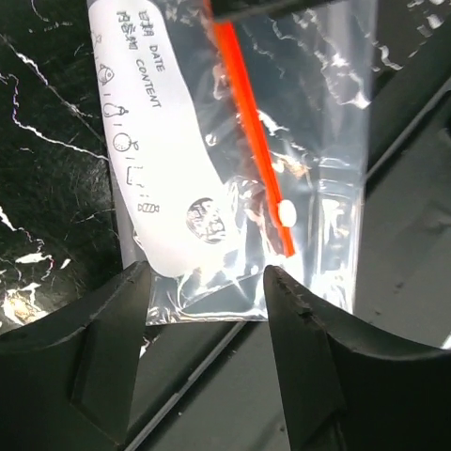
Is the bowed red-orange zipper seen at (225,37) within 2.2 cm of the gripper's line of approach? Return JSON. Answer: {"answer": false}
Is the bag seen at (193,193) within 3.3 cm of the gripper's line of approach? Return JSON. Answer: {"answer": true}
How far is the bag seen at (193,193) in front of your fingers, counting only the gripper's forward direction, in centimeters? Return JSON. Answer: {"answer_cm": 6.3}
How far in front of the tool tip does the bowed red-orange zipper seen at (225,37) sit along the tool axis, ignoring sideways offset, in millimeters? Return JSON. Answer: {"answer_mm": 127}
